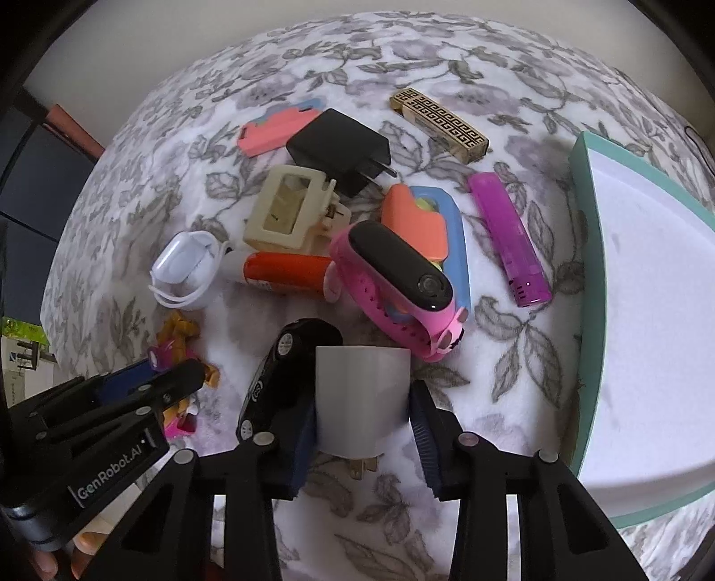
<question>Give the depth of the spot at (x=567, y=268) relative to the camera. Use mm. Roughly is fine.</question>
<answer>Roughly 124 mm from the viewpoint.</answer>
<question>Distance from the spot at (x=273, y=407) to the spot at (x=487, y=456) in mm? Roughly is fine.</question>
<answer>approx 87 mm</answer>
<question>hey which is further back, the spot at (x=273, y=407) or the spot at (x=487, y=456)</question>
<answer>The spot at (x=273, y=407) is the more distant one.</answer>
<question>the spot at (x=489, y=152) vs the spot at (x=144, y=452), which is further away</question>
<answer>I'd go with the spot at (x=489, y=152).</answer>
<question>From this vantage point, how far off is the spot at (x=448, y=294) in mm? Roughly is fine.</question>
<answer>92 mm.</answer>
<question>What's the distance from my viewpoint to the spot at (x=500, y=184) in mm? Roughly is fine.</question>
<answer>I'd say 132 mm.</answer>
